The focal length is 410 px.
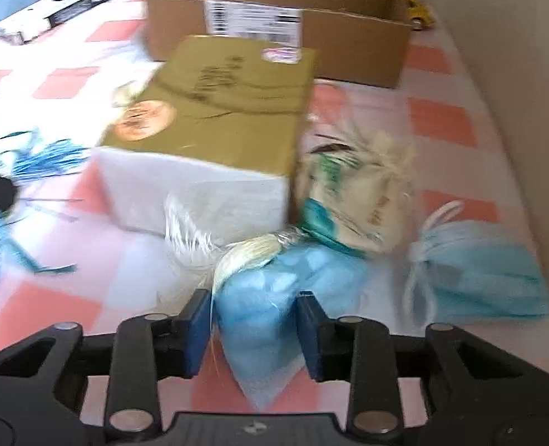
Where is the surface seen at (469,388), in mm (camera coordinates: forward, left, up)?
(64, -35, -30)

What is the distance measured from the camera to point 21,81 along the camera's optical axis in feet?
1.109

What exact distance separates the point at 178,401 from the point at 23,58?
0.402 meters

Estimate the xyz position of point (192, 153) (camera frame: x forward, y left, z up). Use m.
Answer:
(0.184, 0.037, 0.032)

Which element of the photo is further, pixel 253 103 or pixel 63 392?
pixel 253 103

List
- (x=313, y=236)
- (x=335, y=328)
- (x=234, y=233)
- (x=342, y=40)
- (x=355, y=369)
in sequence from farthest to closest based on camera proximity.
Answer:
(x=342, y=40), (x=234, y=233), (x=313, y=236), (x=335, y=328), (x=355, y=369)

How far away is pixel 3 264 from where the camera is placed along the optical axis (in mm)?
206

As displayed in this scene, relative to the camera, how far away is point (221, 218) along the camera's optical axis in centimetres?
20.3

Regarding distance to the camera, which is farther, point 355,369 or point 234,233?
point 234,233

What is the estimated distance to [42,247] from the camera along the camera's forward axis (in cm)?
21.7

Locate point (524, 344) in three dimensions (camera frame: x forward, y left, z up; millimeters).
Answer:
(190, -137, -67)

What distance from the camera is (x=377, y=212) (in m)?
0.189

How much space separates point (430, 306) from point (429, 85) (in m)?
0.246

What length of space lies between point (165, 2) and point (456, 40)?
13.16 inches

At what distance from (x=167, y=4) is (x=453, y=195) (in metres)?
0.267

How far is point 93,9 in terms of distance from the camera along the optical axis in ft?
1.478

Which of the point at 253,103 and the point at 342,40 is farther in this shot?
the point at 342,40

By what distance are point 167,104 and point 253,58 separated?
0.230 feet

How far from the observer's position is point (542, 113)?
0.246 metres

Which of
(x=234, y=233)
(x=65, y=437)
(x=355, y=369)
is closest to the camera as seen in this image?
(x=65, y=437)

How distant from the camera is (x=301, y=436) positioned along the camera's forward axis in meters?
0.055

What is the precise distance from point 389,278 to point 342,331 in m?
0.123

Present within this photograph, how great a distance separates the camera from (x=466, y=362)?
8.1cm
